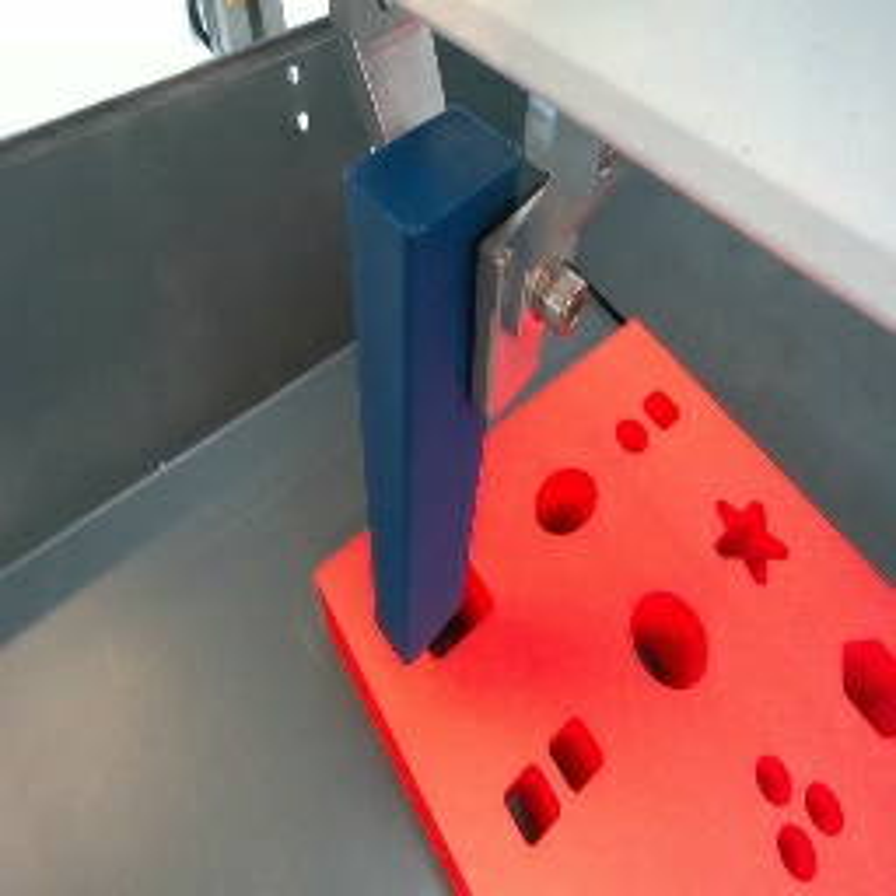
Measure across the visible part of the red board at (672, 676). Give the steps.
Real span ≈ 23.0 cm
Edge pixels: (446, 857), (840, 543)
Apparent span = √((840 - 446)² + (857 - 543)²) = 504 px
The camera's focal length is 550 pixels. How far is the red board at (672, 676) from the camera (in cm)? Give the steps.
Depth = focal length · real span / apparent span = 550 · 23.0 / 504 = 25.1 cm
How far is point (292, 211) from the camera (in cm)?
33.0
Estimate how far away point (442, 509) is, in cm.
16.7
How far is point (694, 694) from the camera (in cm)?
24.1
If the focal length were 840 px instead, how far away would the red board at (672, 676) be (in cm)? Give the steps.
Depth = focal length · real span / apparent span = 840 · 23.0 / 504 = 38.3 cm
